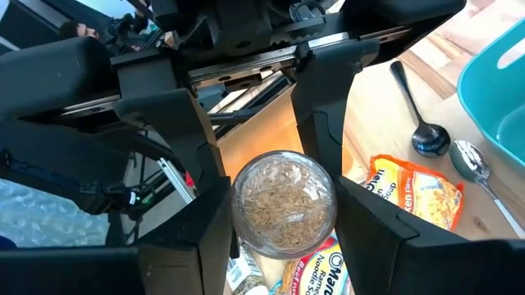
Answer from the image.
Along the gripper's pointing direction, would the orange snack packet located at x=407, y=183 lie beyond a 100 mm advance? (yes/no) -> Yes
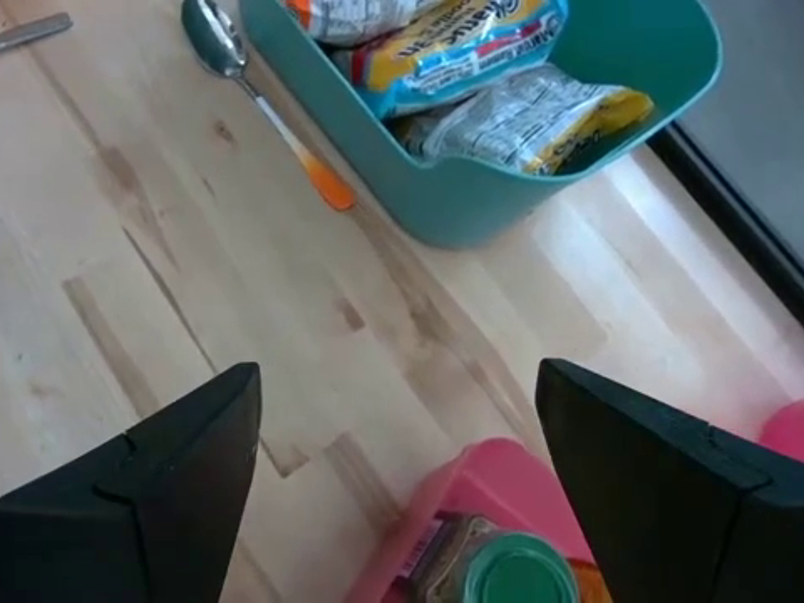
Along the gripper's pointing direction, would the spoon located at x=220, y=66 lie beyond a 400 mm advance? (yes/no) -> No
